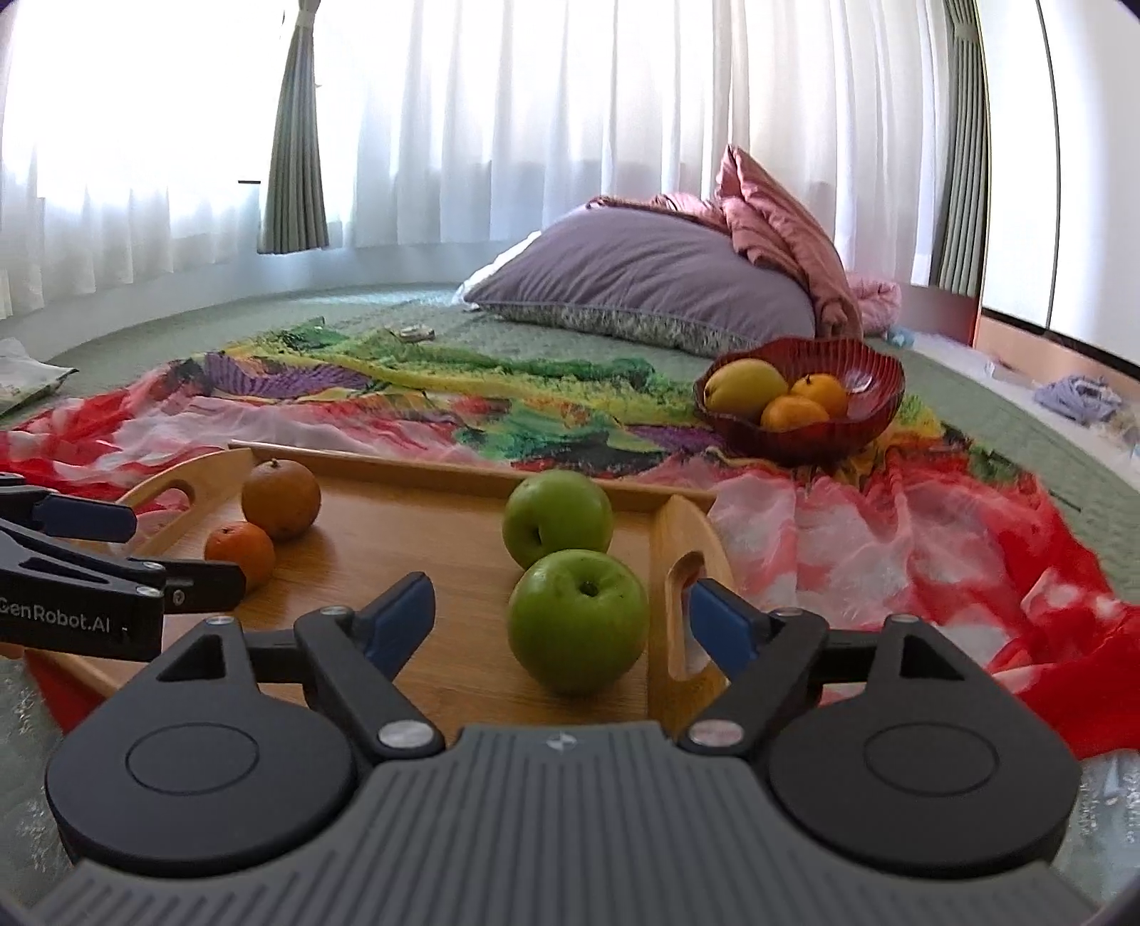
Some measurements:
With x growing to the right, is centre_x minus the wooden tray @ (393, 518)'s x greater than zero?
(A) no
(B) yes
B
Suppose the green apple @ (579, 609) and the small orange @ (239, 541) switched positions. On which side of the green apple would the small orange @ (239, 541) then be, right or left?
(A) left
(B) right
B
Trimming a strip off just one side edge, which side, left or right, would you crop to cut out the small orange @ (239, 541) but keep the green apple?
(A) right
(B) left
B
When adding a border on one side to centre the wooden tray @ (393, 518), which side is left without a border, right or left?
(A) right
(B) left
A
